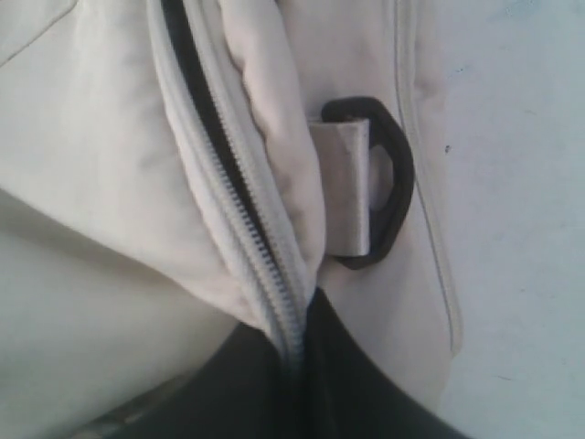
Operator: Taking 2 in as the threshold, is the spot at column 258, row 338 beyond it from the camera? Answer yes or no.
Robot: Yes.
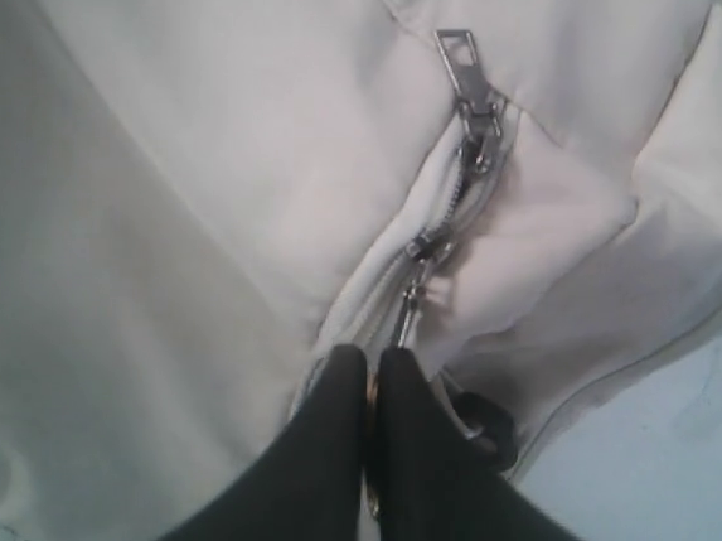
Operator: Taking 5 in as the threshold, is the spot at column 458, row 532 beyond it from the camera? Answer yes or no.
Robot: No.
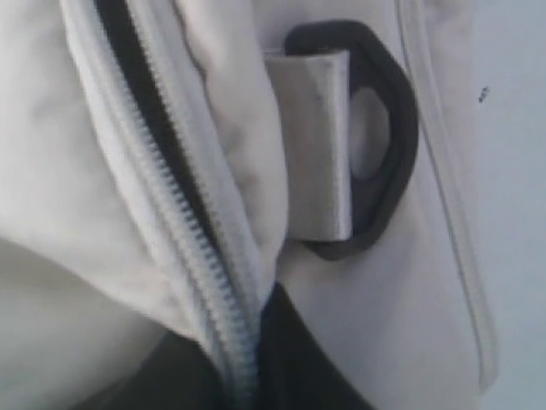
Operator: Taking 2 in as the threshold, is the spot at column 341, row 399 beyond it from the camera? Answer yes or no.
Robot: Yes.
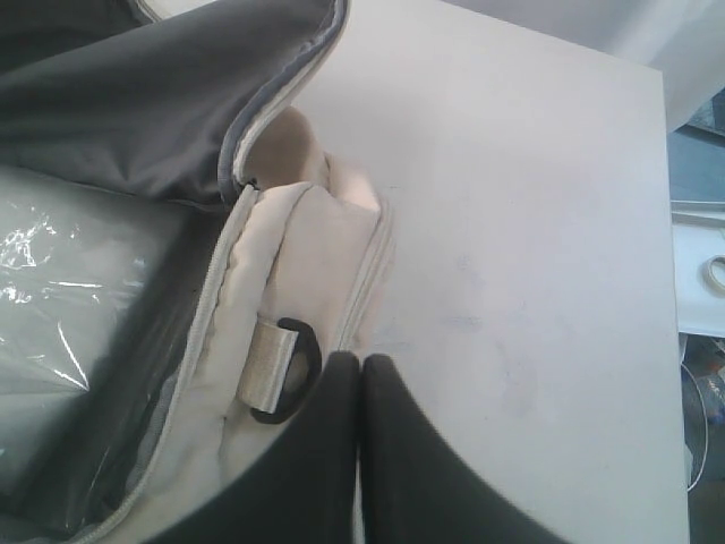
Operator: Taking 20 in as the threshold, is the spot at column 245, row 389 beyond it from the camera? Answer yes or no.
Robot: No.
